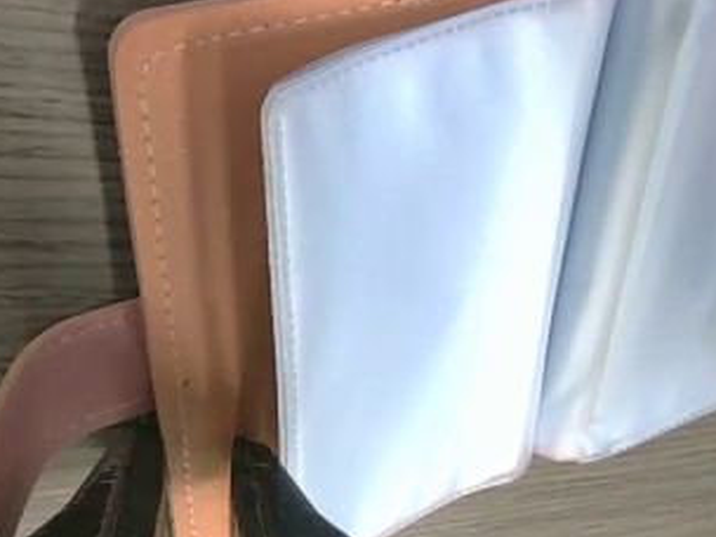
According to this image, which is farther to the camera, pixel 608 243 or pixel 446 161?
pixel 608 243

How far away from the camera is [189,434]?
139 millimetres

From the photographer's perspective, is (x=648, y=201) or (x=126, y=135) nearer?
(x=126, y=135)

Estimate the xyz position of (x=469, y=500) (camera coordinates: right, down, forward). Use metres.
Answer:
(0.024, 0.050, 0.202)

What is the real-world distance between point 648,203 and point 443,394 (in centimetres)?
4.4

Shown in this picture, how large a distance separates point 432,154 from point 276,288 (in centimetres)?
2.8

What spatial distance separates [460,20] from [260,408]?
63mm

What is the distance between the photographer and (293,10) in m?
0.116

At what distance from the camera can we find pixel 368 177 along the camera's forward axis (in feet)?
0.402

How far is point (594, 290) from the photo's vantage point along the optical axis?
163 mm

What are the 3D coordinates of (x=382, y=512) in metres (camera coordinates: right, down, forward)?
(0.004, 0.042, 0.160)

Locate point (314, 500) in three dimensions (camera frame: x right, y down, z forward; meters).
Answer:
(-0.007, 0.037, 0.145)

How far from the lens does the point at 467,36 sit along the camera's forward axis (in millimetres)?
125

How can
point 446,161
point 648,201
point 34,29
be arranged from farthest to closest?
point 648,201 → point 446,161 → point 34,29

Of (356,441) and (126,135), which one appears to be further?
(356,441)

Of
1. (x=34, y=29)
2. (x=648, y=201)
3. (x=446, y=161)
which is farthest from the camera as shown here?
(x=648, y=201)

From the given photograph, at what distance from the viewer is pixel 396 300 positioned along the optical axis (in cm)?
13.7

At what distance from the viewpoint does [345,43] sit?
0.121 meters

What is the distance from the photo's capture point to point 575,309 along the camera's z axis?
166 mm

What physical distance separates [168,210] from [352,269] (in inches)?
1.03

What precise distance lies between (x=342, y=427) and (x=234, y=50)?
59 millimetres

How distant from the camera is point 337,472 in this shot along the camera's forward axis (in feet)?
0.481

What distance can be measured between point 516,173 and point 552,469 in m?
0.092
